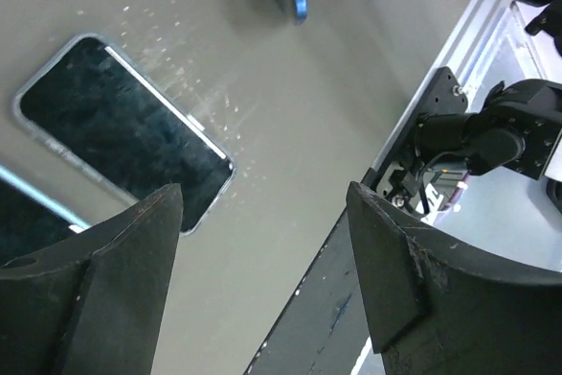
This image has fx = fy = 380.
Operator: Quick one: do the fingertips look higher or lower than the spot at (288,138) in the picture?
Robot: Lower
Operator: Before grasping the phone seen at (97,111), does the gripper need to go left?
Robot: Yes
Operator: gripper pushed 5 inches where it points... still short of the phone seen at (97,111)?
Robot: No
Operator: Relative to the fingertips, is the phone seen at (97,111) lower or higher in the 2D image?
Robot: Higher
